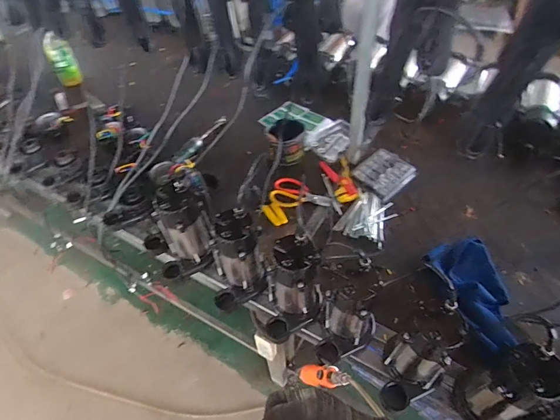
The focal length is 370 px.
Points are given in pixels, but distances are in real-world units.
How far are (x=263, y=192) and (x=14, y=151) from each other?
2.852 ft

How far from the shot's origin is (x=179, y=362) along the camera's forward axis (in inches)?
65.12

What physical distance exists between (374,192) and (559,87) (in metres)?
0.74

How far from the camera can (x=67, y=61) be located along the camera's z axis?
1.48 meters

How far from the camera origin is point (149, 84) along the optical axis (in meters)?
1.51

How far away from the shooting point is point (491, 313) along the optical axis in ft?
2.68

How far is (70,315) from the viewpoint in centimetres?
170.8

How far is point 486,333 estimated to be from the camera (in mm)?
792

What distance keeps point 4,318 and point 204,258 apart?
134.2 centimetres

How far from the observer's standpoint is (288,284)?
74.1cm

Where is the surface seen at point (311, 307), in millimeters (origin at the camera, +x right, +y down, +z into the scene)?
(74, 227, 852)

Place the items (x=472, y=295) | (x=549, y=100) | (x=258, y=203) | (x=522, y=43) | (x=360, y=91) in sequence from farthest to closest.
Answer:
(x=549, y=100)
(x=258, y=203)
(x=360, y=91)
(x=472, y=295)
(x=522, y=43)

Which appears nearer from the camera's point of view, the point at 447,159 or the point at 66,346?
the point at 447,159

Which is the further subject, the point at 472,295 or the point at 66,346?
the point at 66,346

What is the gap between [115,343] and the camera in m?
1.71

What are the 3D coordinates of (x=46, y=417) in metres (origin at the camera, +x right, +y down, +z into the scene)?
(-0.942, 0.838, 1.479)

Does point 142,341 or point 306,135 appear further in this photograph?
point 142,341

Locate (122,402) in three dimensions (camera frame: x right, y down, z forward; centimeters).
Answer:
(-62.5, 76.3, 145.8)

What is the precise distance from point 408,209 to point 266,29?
0.63 m

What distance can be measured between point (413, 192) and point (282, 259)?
22.44 inches

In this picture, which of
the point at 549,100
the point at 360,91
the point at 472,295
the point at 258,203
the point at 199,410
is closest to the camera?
the point at 472,295

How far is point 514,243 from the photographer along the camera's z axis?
99.4cm

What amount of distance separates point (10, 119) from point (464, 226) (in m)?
1.49
